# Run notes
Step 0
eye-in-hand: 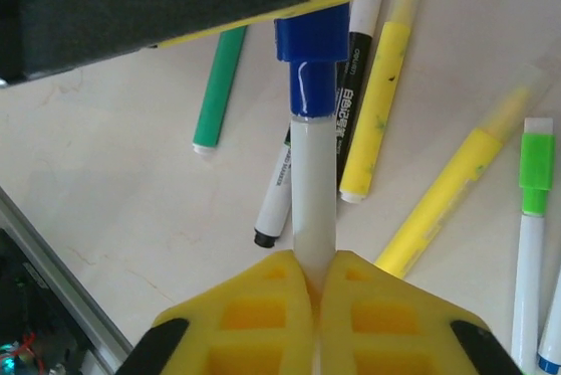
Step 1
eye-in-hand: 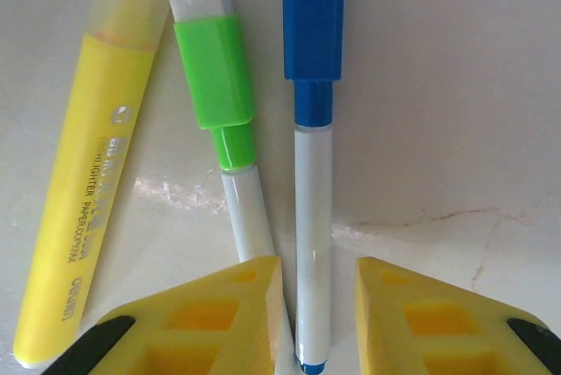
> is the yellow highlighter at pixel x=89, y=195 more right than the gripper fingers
no
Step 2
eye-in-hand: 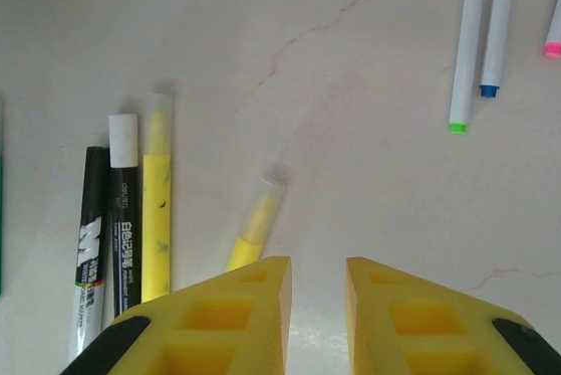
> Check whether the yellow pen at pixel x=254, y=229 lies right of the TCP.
no
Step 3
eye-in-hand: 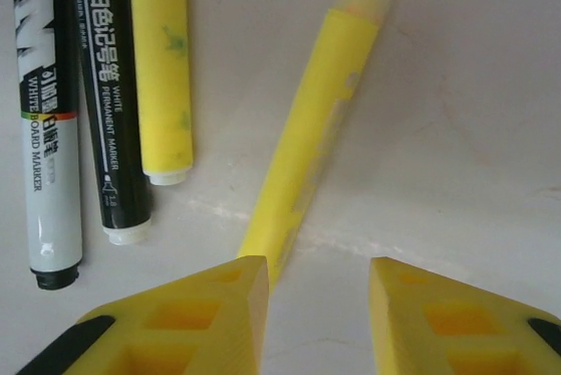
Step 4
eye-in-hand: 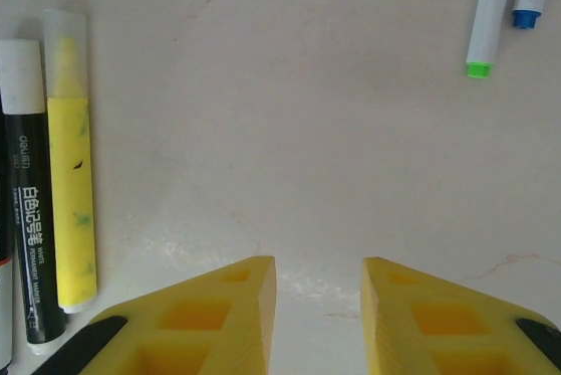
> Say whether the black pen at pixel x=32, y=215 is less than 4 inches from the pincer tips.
no
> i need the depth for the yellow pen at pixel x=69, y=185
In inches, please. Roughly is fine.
7 inches
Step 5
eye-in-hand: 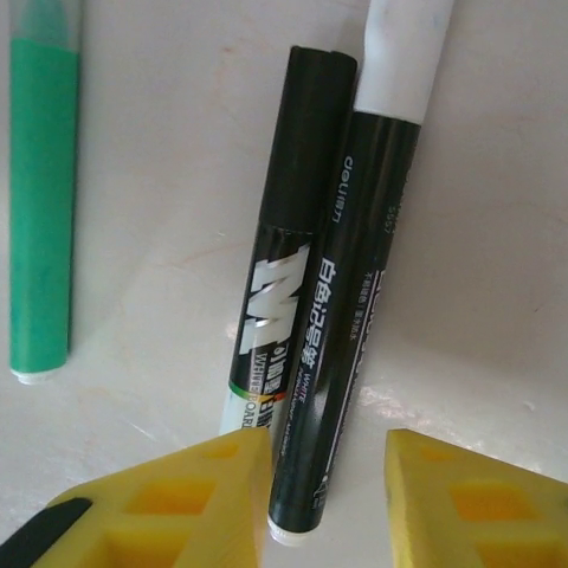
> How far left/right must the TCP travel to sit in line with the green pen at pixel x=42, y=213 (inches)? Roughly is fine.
left: 3 inches
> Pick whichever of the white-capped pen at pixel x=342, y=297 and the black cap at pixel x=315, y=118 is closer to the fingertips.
the white-capped pen
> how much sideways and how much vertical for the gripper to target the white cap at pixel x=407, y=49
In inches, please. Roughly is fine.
right: 1 inch, up: 3 inches
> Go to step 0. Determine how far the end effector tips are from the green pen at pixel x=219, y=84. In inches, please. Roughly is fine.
8 inches
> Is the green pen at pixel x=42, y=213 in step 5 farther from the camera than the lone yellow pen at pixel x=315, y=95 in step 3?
yes
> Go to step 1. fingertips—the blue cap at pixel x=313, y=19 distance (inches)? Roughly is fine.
2 inches
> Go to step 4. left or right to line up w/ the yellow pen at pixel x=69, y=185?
left
